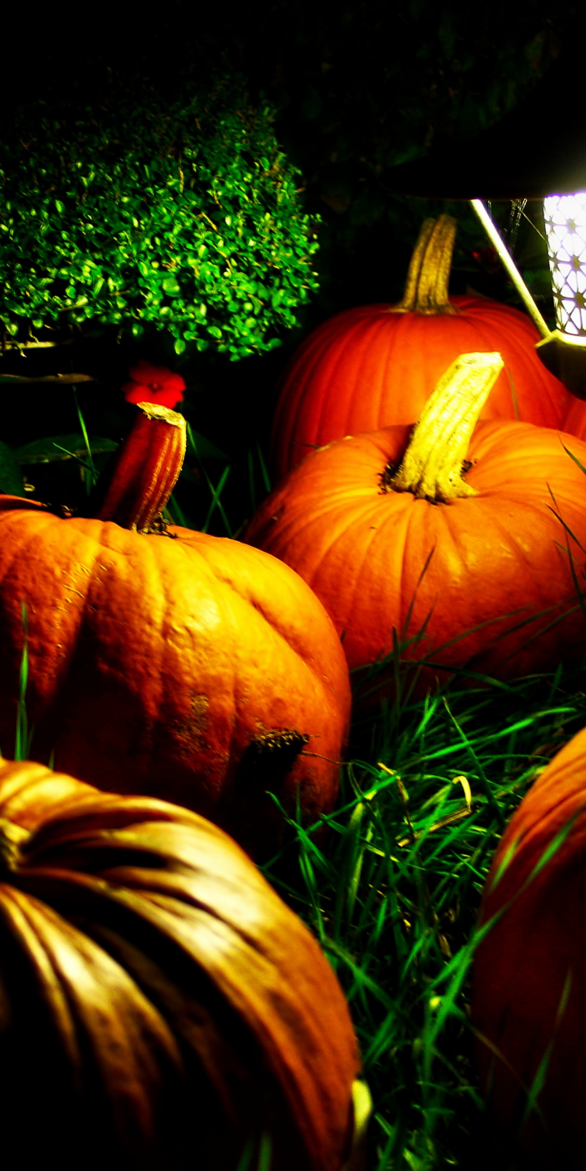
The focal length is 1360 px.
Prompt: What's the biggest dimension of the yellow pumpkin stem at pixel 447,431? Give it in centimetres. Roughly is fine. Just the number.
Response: 14

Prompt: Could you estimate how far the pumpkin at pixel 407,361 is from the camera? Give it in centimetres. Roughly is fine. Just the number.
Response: 147

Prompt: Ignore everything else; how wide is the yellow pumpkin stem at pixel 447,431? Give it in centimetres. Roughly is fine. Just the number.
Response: 5

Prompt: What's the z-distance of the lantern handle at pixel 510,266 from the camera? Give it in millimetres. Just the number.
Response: 1170

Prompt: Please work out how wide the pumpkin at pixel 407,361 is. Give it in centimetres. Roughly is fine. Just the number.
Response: 29

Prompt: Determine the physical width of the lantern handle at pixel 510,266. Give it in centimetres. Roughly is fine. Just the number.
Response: 1

